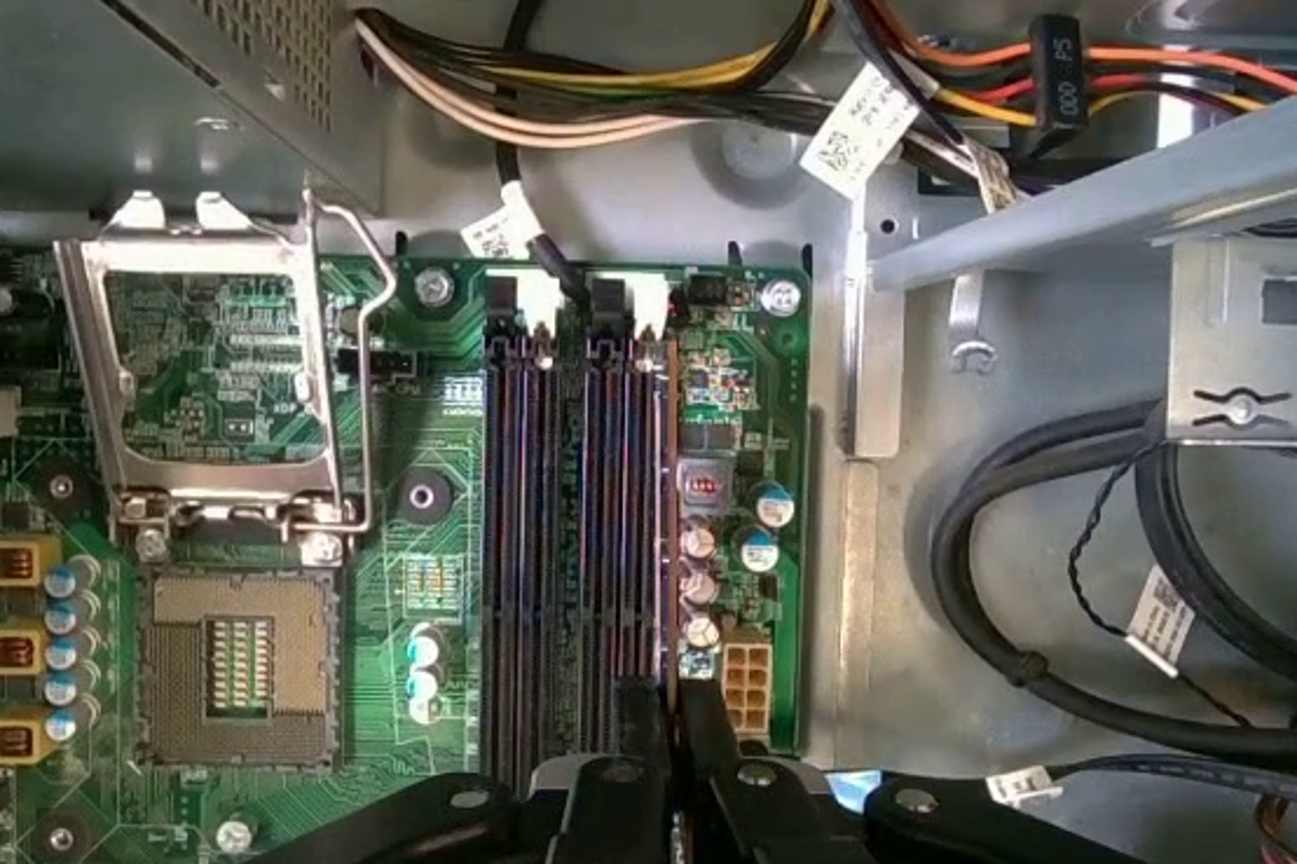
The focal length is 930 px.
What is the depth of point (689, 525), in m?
0.19
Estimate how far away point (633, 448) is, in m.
0.19
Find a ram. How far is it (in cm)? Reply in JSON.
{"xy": [670, 530], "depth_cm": 18.9}
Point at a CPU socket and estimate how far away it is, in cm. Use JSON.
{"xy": [230, 656], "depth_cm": 19.4}
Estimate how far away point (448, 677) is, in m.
0.20
